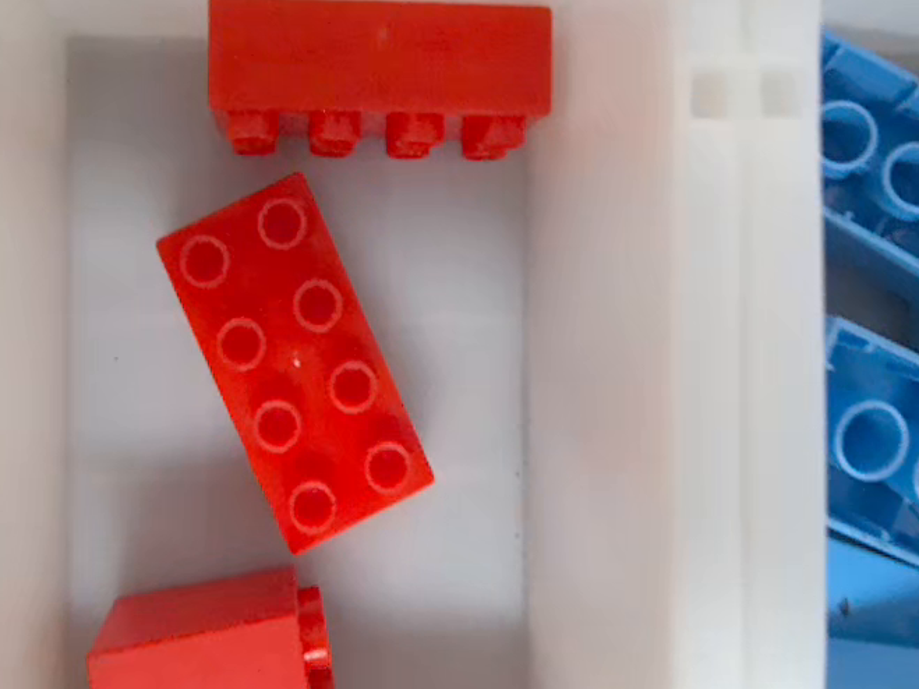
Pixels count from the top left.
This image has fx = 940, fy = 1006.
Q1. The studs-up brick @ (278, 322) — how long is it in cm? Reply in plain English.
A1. It's about 6.3 centimeters long.

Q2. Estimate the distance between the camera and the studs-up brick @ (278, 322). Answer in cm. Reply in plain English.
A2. It's 18.3 centimeters away.

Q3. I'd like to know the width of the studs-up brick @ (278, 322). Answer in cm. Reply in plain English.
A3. About 3.1 centimeters.

